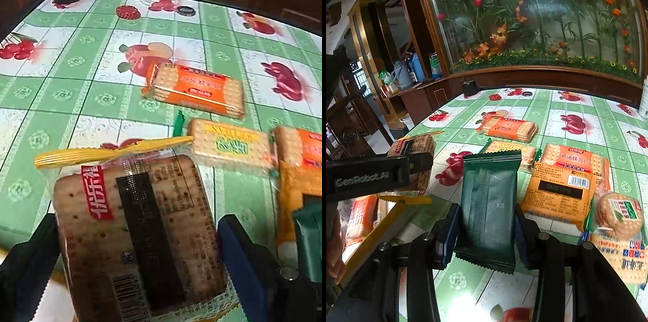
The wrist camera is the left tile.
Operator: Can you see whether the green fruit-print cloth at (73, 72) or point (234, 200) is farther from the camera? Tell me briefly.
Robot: Probably the green fruit-print cloth at (73, 72).
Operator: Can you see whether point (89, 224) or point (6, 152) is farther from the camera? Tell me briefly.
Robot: Probably point (6, 152).
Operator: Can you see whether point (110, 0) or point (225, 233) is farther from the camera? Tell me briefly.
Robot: Probably point (110, 0).
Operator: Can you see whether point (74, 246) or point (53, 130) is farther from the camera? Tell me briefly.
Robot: Probably point (53, 130).
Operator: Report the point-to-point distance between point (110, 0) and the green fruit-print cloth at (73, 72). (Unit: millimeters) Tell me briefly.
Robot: About 233 mm, straight-line.
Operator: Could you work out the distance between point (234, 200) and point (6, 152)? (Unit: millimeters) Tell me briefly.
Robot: About 220 mm.
